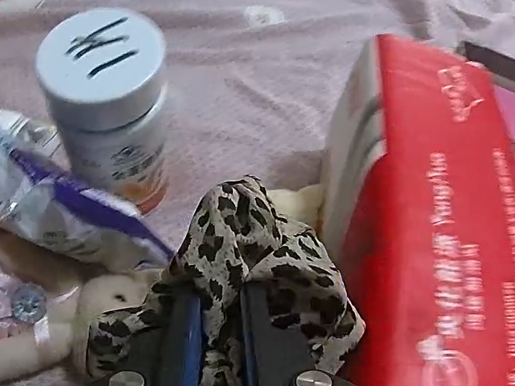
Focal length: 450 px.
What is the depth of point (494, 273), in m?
0.122
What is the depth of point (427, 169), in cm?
14.6
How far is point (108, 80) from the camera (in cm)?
15.0
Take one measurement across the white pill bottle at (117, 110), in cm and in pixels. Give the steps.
Actual size ~ 4.4 cm
Edges: (47, 110), (164, 110)
Apparent size = 164 - 47 = 117 px
